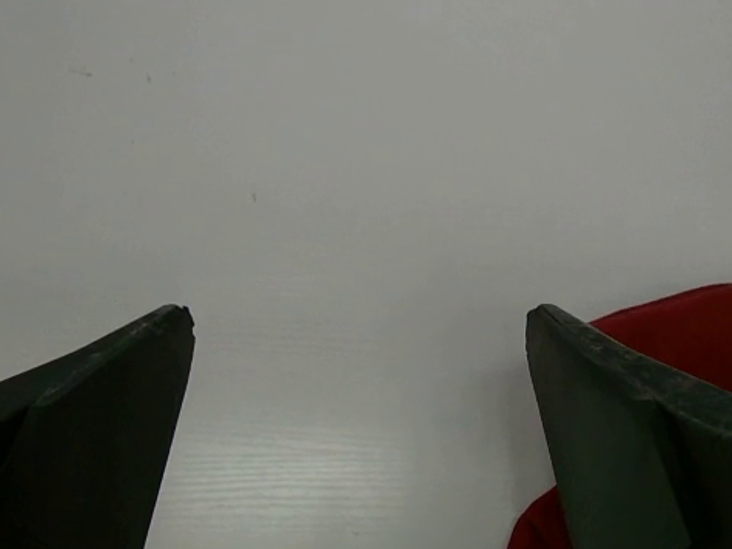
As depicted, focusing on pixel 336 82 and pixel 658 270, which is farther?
pixel 336 82

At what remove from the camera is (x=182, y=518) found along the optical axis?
1.127ft

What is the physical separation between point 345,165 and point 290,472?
0.211 metres

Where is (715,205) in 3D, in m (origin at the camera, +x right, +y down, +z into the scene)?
(0.245, -0.048, 0.410)

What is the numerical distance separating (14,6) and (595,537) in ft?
1.960

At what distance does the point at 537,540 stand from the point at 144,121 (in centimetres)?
39.1

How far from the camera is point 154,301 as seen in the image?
0.398m

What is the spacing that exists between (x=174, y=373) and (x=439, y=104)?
362 mm

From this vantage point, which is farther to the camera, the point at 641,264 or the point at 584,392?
the point at 641,264

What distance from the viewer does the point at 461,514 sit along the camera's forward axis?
339 millimetres

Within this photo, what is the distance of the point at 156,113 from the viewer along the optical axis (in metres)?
0.460

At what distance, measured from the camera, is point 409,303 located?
1.282 feet

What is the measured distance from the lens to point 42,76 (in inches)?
18.88

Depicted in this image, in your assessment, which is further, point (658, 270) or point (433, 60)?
point (433, 60)

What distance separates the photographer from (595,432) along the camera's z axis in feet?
0.344

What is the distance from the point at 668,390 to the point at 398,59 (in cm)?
42.9

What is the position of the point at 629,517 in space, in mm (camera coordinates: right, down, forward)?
(40, 37, 91)

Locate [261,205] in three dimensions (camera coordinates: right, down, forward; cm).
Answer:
(-7.3, -4.8, 42.4)

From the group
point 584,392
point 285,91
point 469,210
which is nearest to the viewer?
point 584,392

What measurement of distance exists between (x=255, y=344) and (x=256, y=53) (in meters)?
0.244

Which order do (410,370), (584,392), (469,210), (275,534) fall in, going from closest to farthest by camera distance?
(584,392)
(275,534)
(410,370)
(469,210)

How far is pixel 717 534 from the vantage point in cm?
6.7

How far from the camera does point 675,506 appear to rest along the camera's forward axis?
76 mm
